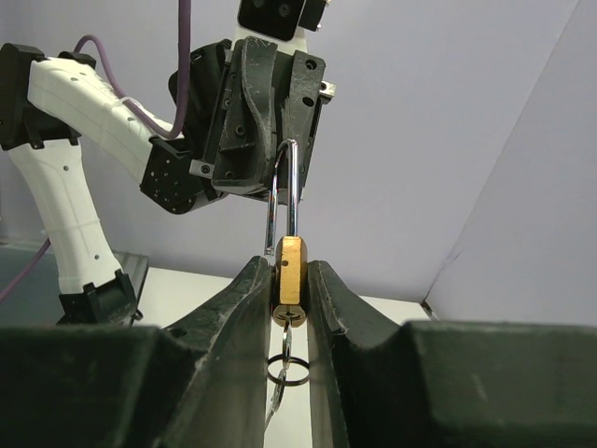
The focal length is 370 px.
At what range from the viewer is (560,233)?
0.694m

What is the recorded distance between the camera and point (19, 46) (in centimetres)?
37.8

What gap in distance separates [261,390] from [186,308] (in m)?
0.651

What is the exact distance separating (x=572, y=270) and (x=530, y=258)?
3.45 inches

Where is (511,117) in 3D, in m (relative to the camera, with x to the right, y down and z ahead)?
(0.488, -0.235, 0.821)

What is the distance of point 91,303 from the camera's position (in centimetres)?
46.8

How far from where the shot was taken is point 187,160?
333 millimetres

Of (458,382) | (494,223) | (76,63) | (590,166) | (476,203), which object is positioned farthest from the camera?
(476,203)

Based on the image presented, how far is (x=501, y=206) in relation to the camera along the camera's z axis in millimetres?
839

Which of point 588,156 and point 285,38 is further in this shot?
point 588,156

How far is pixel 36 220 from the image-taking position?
2.335 ft

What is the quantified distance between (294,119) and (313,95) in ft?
0.109

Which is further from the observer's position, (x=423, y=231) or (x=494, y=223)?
(x=423, y=231)

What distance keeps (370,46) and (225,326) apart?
729 mm

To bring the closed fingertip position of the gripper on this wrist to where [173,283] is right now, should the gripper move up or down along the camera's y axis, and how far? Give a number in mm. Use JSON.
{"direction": "down", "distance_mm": 112}

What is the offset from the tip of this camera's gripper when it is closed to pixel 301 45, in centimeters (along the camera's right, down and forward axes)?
(0.7, -14.7, 11.8)

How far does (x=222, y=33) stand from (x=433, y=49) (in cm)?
40.9

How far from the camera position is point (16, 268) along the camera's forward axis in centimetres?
66.7

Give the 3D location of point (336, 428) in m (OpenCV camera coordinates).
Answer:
(0.008, 0.040, 0.070)

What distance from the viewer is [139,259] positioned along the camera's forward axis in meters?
0.793

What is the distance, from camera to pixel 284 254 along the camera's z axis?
0.132m

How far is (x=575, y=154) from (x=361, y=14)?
48.4 cm

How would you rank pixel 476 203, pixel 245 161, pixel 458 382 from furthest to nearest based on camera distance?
1. pixel 476 203
2. pixel 245 161
3. pixel 458 382

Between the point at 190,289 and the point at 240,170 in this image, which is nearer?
the point at 240,170

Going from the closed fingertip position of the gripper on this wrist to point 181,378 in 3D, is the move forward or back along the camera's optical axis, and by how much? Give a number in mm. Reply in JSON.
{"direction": "back", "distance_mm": 107}

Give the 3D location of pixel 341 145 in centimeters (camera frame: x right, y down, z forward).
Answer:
(9.8, -16.3, 78.4)

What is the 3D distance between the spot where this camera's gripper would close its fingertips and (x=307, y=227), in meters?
0.717
